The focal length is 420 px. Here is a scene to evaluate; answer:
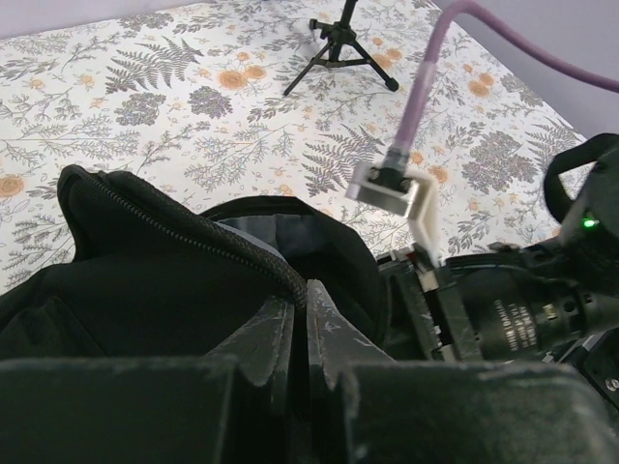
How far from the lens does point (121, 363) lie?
0.034m

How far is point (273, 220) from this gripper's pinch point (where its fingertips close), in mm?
221

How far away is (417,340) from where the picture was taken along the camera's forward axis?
0.207m

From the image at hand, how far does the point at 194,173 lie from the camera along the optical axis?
0.509 meters

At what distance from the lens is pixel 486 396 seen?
0.032 meters

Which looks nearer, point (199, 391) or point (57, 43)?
point (199, 391)

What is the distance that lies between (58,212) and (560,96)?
0.821m

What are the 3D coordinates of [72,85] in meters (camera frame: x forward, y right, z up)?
(0.536, -0.308, 0.190)

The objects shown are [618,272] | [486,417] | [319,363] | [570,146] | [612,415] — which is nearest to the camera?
[486,417]

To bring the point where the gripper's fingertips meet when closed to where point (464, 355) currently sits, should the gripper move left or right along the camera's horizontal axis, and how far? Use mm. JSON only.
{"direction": "right", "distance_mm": 78}

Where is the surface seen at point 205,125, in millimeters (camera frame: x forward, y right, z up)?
(552, -138, 142)

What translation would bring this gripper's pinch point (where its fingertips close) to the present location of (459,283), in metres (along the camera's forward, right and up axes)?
(0.072, 0.083, -0.007)

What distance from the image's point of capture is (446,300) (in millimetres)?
205

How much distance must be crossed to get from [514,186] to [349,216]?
0.279 metres

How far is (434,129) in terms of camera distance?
65.0 centimetres

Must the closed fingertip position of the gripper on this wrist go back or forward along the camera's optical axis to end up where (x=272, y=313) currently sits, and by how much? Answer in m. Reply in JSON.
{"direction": "back", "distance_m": 0.044}

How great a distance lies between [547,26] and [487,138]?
0.258 metres

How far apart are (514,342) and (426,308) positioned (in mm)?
50

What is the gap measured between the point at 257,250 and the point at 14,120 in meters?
0.515

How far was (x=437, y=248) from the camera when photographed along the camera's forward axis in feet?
0.726

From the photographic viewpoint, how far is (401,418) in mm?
31

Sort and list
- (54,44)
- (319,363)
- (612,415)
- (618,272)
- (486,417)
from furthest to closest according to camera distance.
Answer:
1. (54,44)
2. (612,415)
3. (618,272)
4. (319,363)
5. (486,417)

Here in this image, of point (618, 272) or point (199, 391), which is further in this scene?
point (618, 272)

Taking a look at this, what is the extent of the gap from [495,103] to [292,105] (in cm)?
36.6

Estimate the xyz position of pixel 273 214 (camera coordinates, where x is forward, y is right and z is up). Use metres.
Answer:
(0.366, -0.032, 0.016)

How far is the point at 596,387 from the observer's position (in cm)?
47.5

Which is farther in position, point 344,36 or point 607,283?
point 344,36
